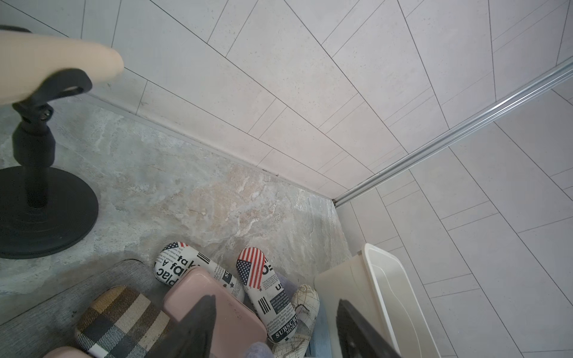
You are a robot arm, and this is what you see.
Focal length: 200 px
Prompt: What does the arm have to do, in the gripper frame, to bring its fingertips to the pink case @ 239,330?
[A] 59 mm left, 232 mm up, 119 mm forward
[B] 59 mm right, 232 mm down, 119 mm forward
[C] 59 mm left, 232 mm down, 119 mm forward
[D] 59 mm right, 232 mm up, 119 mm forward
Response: C

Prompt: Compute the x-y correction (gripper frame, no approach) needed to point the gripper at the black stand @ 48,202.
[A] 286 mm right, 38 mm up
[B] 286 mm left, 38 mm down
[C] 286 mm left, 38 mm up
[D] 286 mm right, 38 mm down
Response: B

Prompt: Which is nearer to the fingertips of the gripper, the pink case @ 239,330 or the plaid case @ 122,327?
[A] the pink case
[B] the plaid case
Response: B

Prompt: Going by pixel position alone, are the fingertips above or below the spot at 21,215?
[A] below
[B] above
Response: A

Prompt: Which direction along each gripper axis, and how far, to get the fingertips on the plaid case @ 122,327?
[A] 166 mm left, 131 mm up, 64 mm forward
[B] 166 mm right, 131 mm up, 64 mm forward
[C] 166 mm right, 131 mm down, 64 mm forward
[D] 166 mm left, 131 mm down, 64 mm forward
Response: D

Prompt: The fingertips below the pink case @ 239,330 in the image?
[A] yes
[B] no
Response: B

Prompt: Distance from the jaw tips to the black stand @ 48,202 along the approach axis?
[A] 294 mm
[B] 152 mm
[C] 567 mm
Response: B

